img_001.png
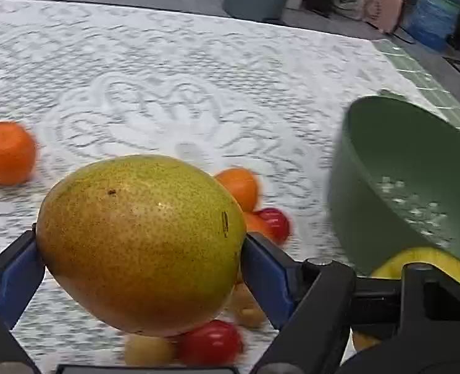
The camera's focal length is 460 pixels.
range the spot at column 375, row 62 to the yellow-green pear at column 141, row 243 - 66.7 centimeters
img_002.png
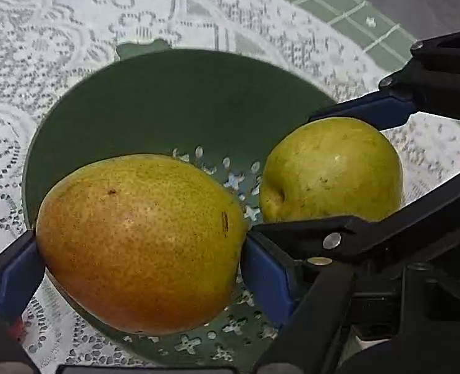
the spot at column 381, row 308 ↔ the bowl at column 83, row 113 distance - 20.0 centimeters
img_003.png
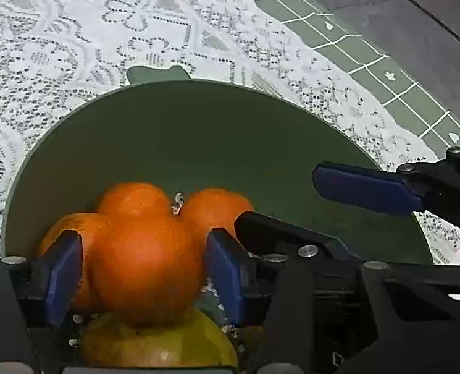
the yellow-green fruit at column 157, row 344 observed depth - 17.0 centimeters
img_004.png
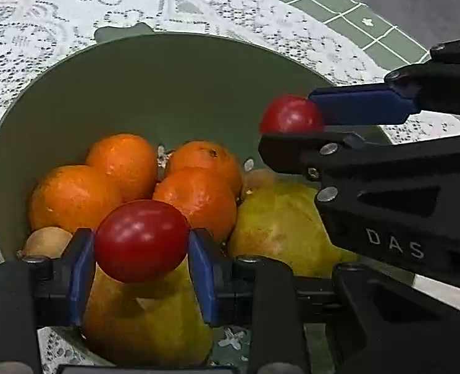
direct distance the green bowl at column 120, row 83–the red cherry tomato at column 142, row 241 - 13.1 centimeters
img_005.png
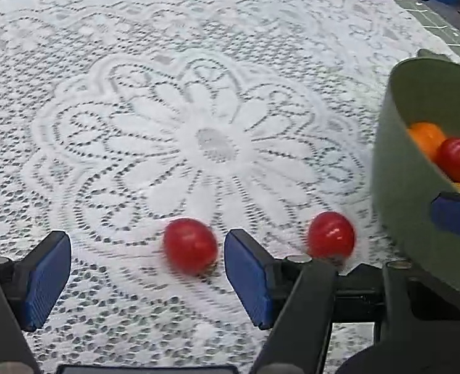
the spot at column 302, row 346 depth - 7.4 centimeters
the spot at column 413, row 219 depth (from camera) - 25.7 centimeters
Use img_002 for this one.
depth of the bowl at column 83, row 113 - 24.7 centimeters
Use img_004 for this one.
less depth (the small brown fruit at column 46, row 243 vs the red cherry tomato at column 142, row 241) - the red cherry tomato
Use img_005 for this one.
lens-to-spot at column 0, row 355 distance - 6.4 centimeters
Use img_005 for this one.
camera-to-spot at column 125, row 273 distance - 23.7 centimeters
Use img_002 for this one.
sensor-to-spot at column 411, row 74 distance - 19.6 centimeters
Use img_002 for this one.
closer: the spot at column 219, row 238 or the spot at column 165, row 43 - the spot at column 219, row 238
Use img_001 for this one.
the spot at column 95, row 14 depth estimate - 51.2 centimeters
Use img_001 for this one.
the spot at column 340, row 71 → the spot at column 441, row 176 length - 25.0 centimeters
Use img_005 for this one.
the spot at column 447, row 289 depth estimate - 9.0 centimeters
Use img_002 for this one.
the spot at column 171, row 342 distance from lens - 25.0 centimeters
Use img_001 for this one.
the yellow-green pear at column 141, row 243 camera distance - 11.7 centimeters
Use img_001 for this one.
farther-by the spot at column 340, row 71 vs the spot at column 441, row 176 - 19.3 centimeters
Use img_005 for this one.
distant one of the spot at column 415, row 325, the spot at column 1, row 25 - the spot at column 1, row 25
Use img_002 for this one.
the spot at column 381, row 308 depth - 10.0 centimeters
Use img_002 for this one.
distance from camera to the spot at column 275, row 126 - 30.5 centimeters
